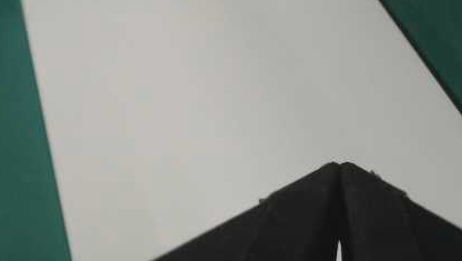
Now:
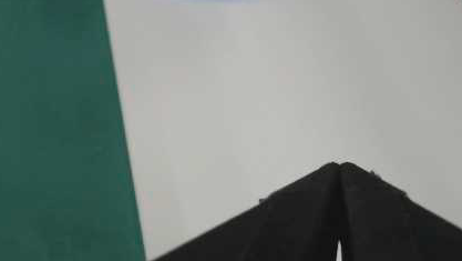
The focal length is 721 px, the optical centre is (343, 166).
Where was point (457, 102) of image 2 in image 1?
[379, 107]
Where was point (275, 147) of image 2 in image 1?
[202, 163]
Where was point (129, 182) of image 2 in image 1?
[56, 209]
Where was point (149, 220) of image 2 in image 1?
[78, 245]
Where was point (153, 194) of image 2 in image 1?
[81, 219]
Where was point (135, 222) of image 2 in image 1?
[65, 248]
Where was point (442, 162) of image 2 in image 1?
[367, 167]
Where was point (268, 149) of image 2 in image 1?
[195, 166]
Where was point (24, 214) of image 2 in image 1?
out of view
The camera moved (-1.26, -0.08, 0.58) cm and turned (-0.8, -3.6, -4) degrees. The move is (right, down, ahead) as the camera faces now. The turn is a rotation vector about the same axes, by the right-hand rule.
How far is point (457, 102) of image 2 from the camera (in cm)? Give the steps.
Same point in image 1: (379, 107)
Lens distortion: small
Without the rotation = (379, 107) rotated by (0.8, 3.6, 4) degrees = (429, 101)
Shift in x = 429 - 457 = -28 px
Pixels from centre = 429 - 343 = 86 px
Depth = (focal length · move right - pixels from centre · move ahead) / shift = (721 · (-1.26) - 86 · 0.58) / (-28) = (-908.46 - 49.88) / (-28) = -958.34 / (-28) = 34.2 cm
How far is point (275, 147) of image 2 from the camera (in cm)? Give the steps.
Same point in image 1: (202, 163)
Lens distortion: small
Without the rotation = (202, 163) rotated by (0.8, 3.6, 4) degrees = (249, 145)
Shift in x = 249 - 275 = -26 px
Pixels from centre = 249 - 343 = -94 px
Depth = (focal length · move right - pixels from centre · move ahead) / shift = (721 · (-1.26) - (-94) · 0.58) / (-26) = (-908.46 - (-54.52)) / (-26) = -853.94 / (-26) = 32.8 cm
